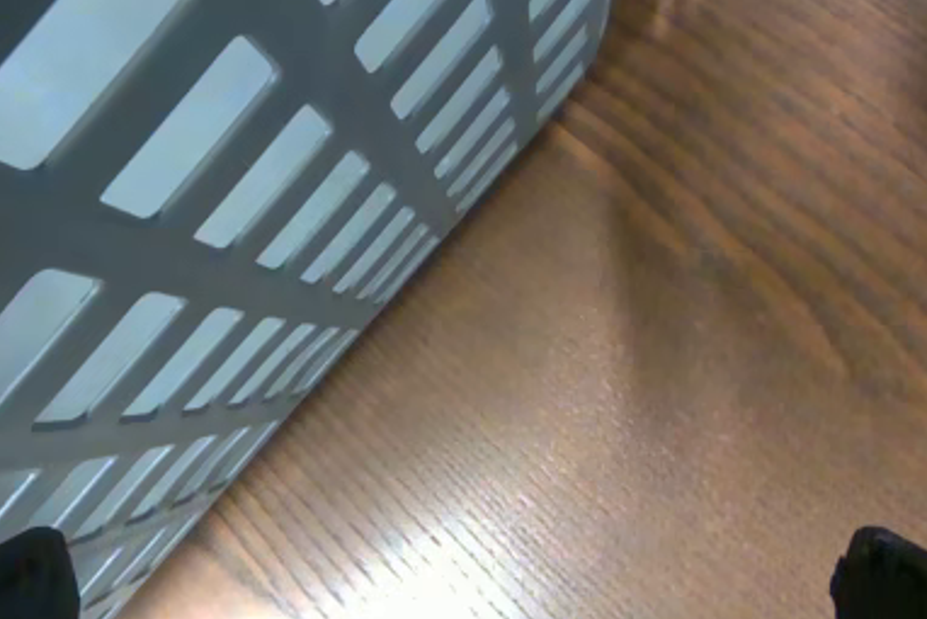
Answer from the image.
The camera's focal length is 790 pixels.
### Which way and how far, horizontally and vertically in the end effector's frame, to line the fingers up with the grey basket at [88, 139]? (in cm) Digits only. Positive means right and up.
(-3.6, 5.1)

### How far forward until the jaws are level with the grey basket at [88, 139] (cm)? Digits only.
0.9

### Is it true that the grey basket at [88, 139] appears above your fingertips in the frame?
yes

